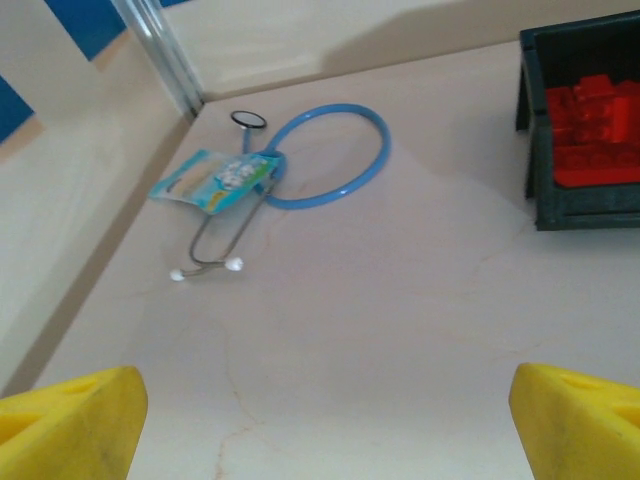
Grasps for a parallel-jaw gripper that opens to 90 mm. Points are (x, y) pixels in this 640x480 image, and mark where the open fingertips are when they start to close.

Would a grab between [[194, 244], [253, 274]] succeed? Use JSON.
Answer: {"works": true}

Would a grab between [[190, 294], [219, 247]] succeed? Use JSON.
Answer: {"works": true}

